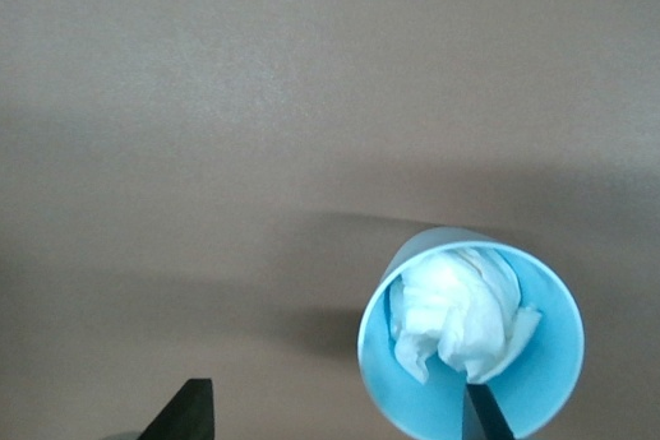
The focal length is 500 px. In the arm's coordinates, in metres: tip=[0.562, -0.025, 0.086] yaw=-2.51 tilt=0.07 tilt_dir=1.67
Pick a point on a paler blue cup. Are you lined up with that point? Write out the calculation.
Paler blue cup: at (541, 361)
Where the gripper would land: (355, 323)
Gap right in the image ≈ 0.077 m
Gap up in the image ≈ 0.005 m (measured in the arm's xy plane; from this camera angle, the point appears below the landing spot)
Image right, in the arm's axes = (cos(yaw), sin(yaw)) = (cos(-2.51), sin(-2.51)) = (-0.807, -0.590)
Image up, in the arm's axes = (-sin(yaw), cos(yaw)) = (0.590, -0.807)
Move = gap right * image right + gap up * image up = 0.077 * (-0.807, -0.590) + 0.005 * (0.590, -0.807) = (-0.059, -0.049) m
Goal = tip + move = (0.562, -0.025) + (-0.059, -0.049) = (0.503, -0.074) m
Length of the move = sqrt((-0.059)^2 + (-0.049)^2) = 0.077 m
Lined up (within 0.02 m)? 0.077 >= 0.02, so no
